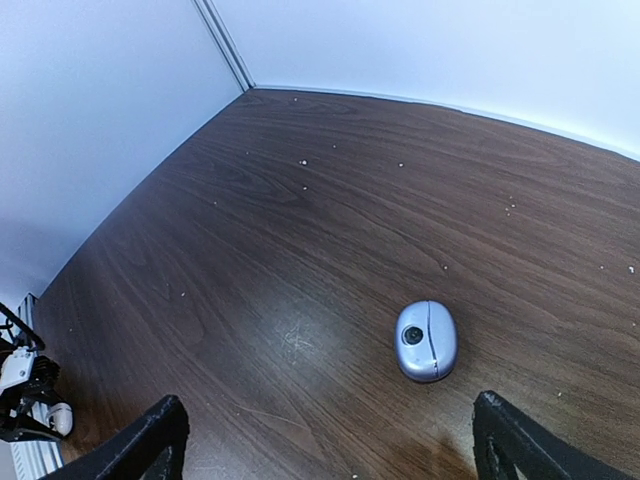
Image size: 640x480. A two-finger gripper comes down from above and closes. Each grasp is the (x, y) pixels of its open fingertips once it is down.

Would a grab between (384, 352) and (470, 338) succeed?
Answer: Yes

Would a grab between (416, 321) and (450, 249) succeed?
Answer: No

